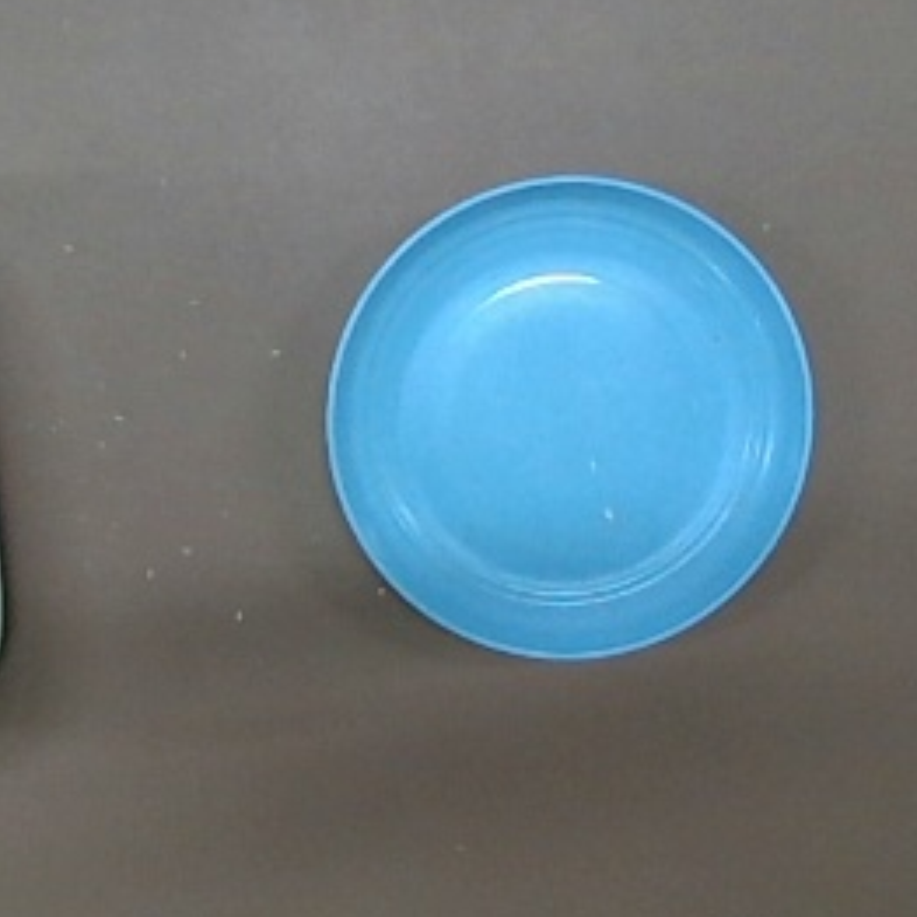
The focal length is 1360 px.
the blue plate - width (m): 0.198
